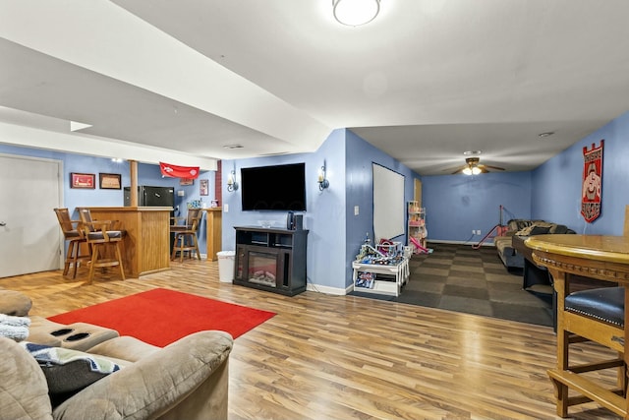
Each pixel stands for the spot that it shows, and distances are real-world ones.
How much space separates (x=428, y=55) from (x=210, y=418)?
2.40 m

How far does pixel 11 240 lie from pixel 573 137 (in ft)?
29.7

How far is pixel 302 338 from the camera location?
8.73ft

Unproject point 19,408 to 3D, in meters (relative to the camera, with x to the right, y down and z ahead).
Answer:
(-0.67, 0.45, 0.66)

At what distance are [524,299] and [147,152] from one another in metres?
6.57

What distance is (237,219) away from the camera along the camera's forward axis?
17.0ft

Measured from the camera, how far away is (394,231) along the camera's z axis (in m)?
6.16

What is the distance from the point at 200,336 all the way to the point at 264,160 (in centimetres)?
402

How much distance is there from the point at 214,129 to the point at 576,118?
4.21 metres

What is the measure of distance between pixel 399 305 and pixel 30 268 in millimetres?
6233

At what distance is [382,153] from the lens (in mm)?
5469

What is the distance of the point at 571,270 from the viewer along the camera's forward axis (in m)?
1.42

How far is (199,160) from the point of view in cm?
661

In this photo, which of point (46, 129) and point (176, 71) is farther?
point (46, 129)

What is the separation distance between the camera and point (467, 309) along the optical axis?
341cm

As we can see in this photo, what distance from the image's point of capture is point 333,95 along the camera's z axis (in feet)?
9.09

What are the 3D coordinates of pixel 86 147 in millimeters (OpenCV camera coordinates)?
(-3801, -1051, 4906)

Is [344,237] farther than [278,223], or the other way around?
[278,223]

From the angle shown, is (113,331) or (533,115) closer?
(113,331)

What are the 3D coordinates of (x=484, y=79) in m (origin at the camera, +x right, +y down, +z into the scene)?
(1.38, -1.07, 2.39)

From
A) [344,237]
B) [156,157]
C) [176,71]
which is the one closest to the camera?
[176,71]

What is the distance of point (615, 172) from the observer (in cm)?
332

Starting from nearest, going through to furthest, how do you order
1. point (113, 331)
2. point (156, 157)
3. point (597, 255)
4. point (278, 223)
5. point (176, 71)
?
point (597, 255), point (113, 331), point (176, 71), point (278, 223), point (156, 157)
